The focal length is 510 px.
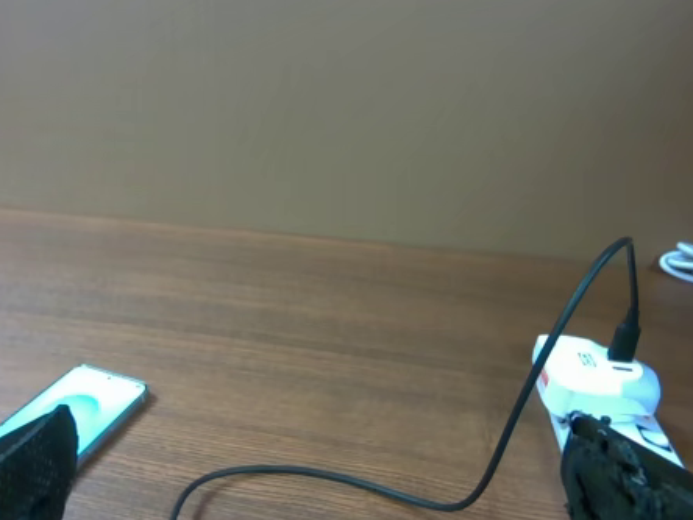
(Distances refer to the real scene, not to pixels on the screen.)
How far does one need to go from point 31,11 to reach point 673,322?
770mm

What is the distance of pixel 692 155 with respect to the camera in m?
0.57

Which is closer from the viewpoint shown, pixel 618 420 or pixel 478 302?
pixel 618 420

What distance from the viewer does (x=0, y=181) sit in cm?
65.9

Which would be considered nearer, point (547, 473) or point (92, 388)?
point (547, 473)

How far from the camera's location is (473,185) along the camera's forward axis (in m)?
0.60

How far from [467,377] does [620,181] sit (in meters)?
0.33

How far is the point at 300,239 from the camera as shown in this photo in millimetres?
637

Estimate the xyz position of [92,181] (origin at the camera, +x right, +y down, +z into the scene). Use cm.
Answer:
(-33.4, -10.3, 64.6)

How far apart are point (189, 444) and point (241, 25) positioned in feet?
1.44

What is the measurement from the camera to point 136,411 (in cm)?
35.3

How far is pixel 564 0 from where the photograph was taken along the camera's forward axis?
0.51 m

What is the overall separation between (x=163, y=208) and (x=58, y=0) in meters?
0.26

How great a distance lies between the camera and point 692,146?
56.5 cm

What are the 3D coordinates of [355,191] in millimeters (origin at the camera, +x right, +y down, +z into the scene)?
(10, -84, 620)

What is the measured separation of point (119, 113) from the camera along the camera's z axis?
1.977 feet

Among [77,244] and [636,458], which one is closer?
[636,458]
